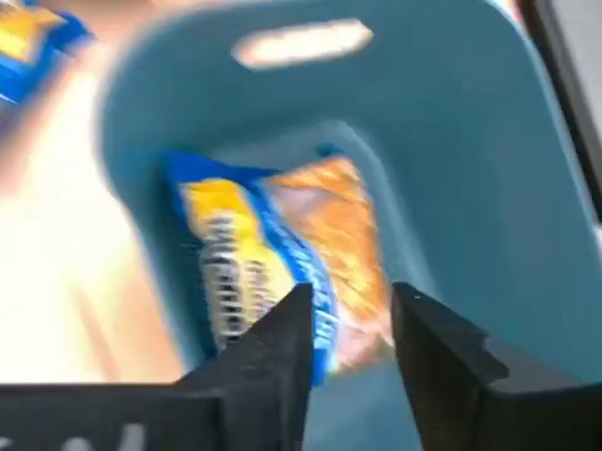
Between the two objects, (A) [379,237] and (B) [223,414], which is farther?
(A) [379,237]

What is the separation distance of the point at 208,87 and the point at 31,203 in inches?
4.68

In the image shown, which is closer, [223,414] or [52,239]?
[223,414]

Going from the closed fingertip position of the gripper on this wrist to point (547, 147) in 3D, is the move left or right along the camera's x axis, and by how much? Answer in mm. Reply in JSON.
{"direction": "right", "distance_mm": 105}

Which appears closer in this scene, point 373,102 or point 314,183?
point 314,183

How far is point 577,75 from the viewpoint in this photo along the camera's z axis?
13.56 inches

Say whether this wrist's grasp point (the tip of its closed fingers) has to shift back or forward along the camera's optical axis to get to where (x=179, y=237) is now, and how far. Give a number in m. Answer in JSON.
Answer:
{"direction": "forward", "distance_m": 0.091}

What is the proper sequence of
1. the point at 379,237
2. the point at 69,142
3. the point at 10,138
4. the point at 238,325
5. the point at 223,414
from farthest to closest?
the point at 379,237 → the point at 69,142 → the point at 10,138 → the point at 238,325 → the point at 223,414

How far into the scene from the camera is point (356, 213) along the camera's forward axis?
0.222 meters

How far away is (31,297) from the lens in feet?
0.692

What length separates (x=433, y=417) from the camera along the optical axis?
76 mm

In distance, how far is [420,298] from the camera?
9.2cm

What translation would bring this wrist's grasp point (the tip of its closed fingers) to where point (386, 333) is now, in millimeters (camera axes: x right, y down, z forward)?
(32, 40, 111)

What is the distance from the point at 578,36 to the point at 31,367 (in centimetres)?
49.9

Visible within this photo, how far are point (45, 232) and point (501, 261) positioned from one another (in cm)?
25.0

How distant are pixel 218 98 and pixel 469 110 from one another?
13.1 cm

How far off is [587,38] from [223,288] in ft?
1.389

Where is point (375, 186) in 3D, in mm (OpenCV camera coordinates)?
(50, -26, 268)

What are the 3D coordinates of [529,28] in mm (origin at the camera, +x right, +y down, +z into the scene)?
(204, -176, 350)

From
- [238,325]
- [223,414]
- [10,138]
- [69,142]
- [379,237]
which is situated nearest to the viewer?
[223,414]

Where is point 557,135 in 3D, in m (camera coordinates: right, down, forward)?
(0.121, -0.042, 0.186)

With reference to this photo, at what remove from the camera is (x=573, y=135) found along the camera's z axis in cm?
35.0

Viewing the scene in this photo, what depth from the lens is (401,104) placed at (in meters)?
0.237

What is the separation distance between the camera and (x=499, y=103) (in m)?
0.200

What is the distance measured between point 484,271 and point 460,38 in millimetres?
133

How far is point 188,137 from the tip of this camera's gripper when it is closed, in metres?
0.135

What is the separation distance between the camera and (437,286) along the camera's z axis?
27.3 centimetres
